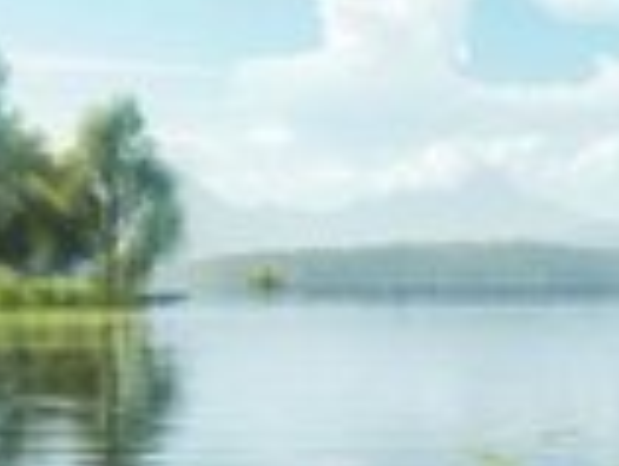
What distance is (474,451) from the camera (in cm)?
2623

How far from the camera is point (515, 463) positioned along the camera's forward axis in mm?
24452

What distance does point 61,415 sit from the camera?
31.8m

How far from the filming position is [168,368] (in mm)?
46626

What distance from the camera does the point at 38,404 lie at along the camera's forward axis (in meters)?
34.3
